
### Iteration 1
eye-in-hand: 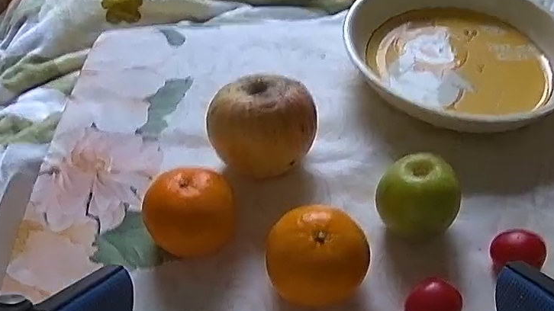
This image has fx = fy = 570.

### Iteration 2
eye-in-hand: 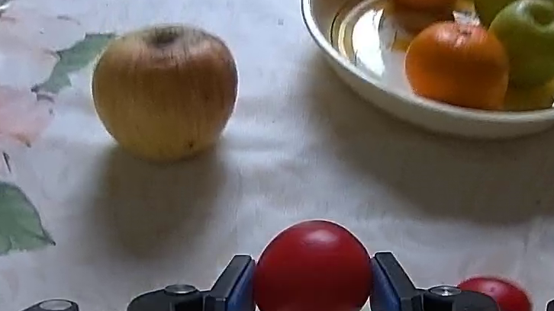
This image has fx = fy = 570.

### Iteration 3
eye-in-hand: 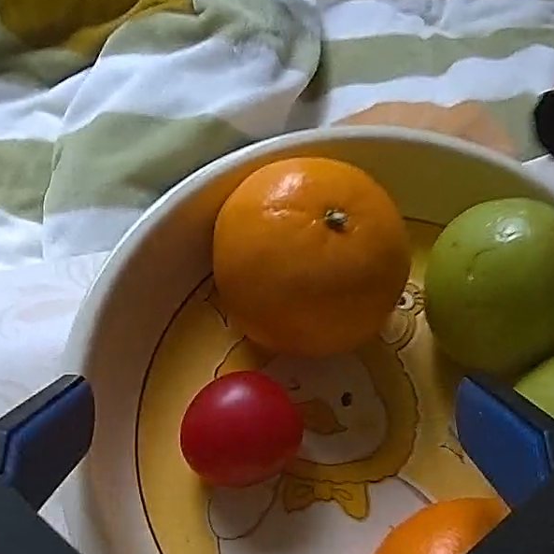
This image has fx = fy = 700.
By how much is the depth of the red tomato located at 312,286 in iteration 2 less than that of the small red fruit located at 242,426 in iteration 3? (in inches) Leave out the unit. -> 1.5
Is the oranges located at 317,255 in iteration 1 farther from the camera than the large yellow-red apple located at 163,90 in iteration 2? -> yes
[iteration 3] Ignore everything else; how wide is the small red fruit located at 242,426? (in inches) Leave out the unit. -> 1.3
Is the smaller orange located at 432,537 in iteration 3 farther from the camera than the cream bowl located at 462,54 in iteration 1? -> no
